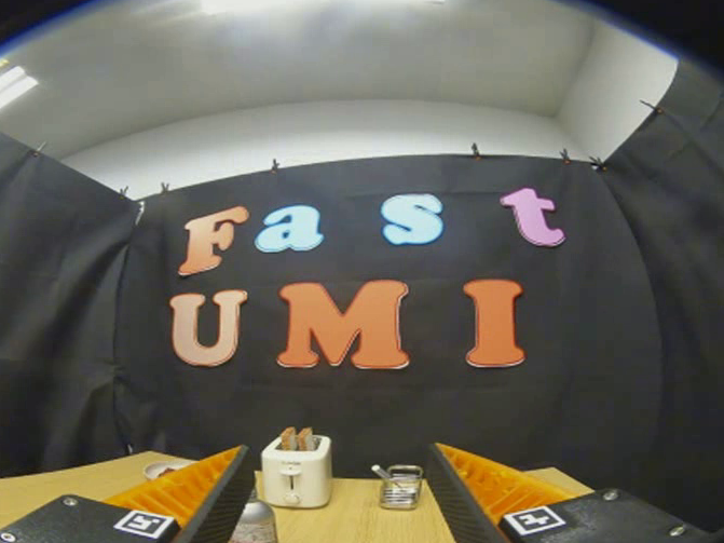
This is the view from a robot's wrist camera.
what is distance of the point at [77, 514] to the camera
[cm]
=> about 4.4 centimeters
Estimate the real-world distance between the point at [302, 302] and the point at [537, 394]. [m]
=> about 0.707 meters
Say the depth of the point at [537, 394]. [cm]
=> about 80.7 centimeters
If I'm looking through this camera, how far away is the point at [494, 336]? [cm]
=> about 87.2 centimeters
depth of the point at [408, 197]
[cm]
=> about 105.3 centimeters
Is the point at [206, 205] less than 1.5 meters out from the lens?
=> yes
